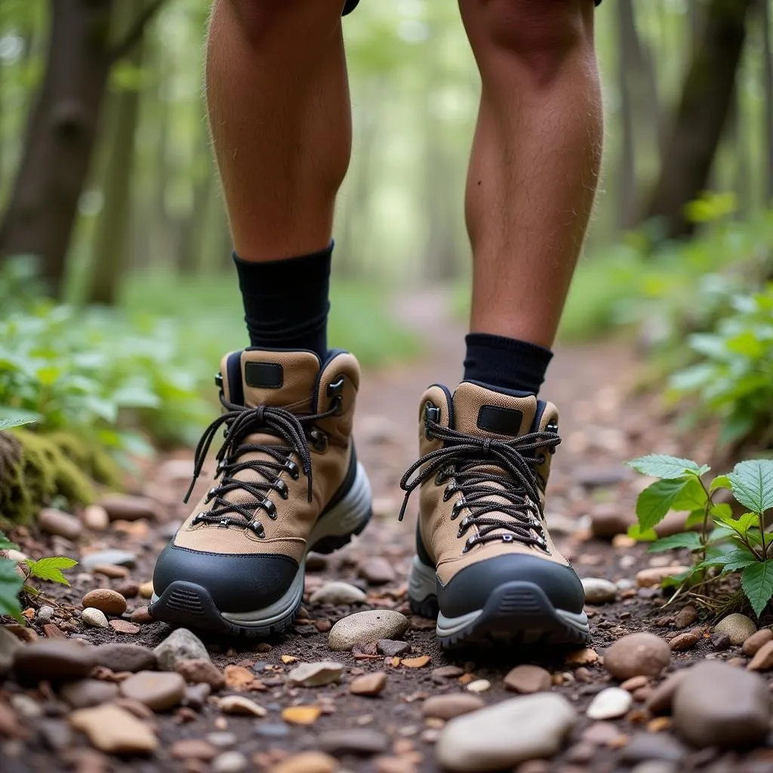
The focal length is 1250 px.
Camera-to-black rubber toe cap seen at x=227, y=577 range, in meters?
About 0.938 m.
Please give distance of the spot at pixel x=284, y=530 from the rubber outsole seen at x=510, y=621. Answer in meters.
About 0.218 m.
For this image, is the hiking boot seen at x=267, y=494 less than 0.5 m away from the camera? (yes/no)
No.
If I'm looking through this camera, how far away is the rubber outsole seen at x=510, y=621, in meters?
About 0.867 m.
Is the distance from the camera to the rock seen at x=721, y=706 smaller than the distance from the camera to the shoelace seen at x=263, y=467? (yes/no)
Yes.
What is the depth value of the black sock seen at x=287, y=300, in meters?
About 1.051 m.
